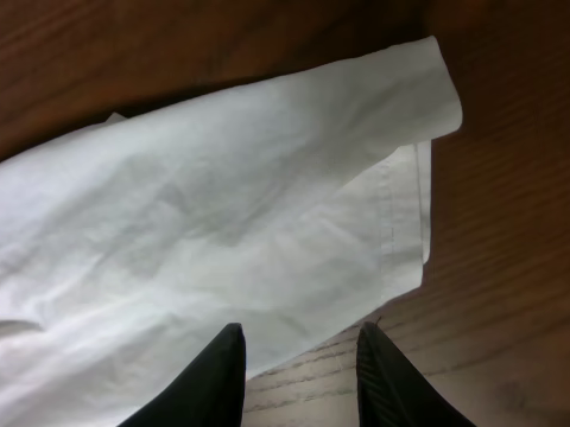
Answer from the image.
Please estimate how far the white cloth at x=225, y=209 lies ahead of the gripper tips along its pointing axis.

11.2 centimetres

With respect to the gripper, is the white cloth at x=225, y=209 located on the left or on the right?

left

